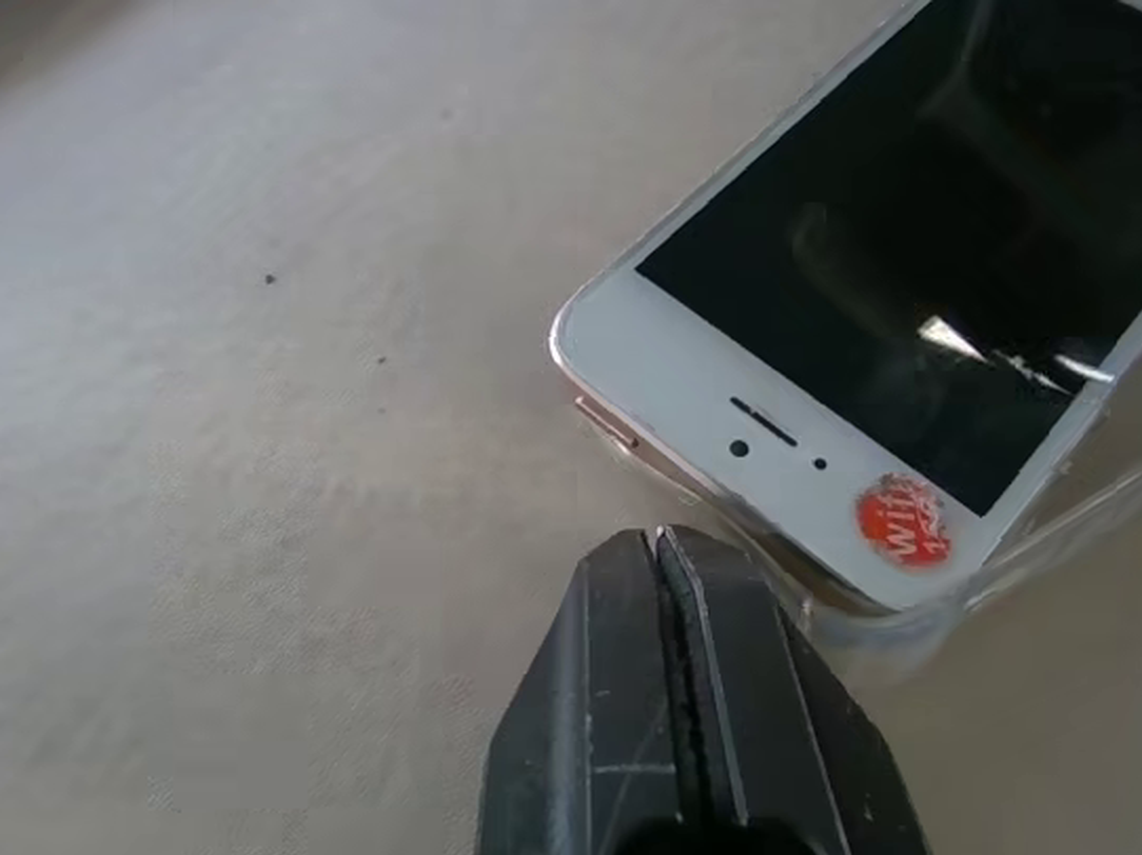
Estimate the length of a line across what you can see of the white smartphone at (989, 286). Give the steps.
Real size ~ 5.9 cm
Endpoints: (774, 127), (1116, 380)
Size in the image = sqrt((1116 - 774)**2 + (380 - 127)**2) = 425 px
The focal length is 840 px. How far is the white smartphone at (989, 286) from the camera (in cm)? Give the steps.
Distance = focal length * real size / size in the image = 840 * 5.9 / 425 = 11.7 cm
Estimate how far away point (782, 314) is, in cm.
11.1
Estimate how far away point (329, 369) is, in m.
0.125
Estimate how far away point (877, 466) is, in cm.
9.9
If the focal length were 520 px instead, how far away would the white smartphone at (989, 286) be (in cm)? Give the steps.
Distance = focal length * real size / size in the image = 520 * 5.9 / 425 = 7.2 cm
